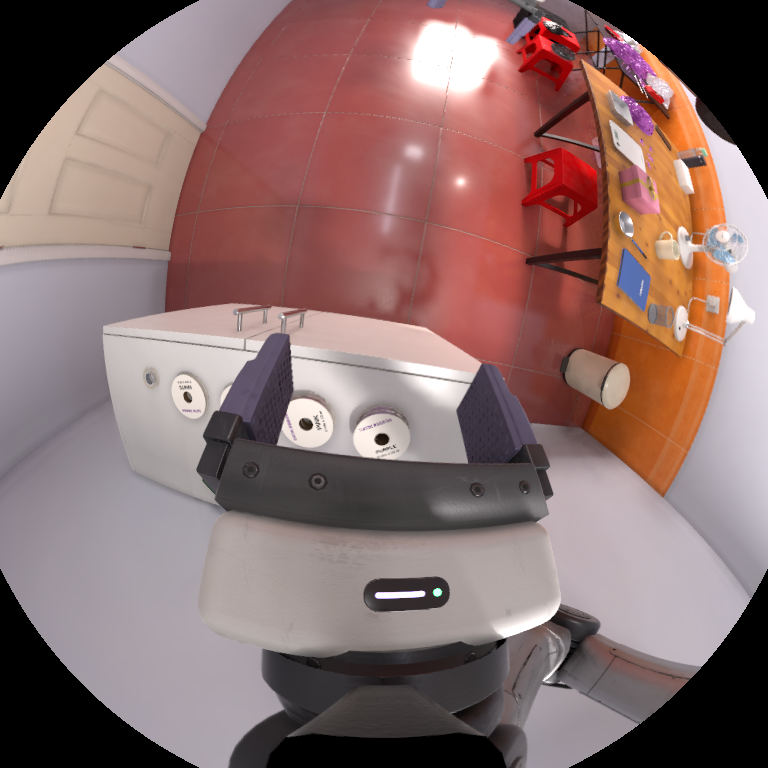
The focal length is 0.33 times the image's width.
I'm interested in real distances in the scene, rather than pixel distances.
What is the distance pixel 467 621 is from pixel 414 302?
1182 millimetres

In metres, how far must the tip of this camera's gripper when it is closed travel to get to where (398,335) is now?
0.566

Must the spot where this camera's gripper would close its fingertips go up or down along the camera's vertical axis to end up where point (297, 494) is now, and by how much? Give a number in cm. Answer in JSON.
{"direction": "down", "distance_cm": 3.0}

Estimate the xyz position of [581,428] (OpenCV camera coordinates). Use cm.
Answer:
(139.3, 31.4, 141.9)

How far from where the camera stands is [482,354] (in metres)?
1.228

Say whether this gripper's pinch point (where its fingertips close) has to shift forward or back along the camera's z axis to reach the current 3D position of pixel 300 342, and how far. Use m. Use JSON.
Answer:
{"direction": "forward", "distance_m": 0.277}

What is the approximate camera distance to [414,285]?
1109mm

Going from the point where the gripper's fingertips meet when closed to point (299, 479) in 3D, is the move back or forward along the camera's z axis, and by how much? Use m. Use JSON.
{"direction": "back", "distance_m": 0.073}

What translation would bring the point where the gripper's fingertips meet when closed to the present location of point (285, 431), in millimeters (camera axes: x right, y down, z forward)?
(-164, 83, 270)

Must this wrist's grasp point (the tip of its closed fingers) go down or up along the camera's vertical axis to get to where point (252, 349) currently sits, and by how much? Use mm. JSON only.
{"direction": "up", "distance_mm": 53}

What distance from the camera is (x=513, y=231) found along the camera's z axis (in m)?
1.019

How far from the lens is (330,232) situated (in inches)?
39.64

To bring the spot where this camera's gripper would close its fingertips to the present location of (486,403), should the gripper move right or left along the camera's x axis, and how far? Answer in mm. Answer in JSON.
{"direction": "right", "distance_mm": 49}

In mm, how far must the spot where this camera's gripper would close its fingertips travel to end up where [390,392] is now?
284

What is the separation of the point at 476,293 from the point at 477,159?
0.741 m

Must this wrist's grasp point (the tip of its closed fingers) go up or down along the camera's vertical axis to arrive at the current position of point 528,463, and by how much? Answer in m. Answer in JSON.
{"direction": "down", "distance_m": 0.031}

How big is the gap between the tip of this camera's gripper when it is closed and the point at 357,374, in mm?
274

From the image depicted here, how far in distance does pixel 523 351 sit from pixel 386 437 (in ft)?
3.707

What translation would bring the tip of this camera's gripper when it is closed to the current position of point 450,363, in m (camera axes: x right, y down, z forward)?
(0.119, -0.033, 0.318)

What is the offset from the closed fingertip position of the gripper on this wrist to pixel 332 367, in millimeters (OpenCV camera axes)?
(-80, -22, 265)
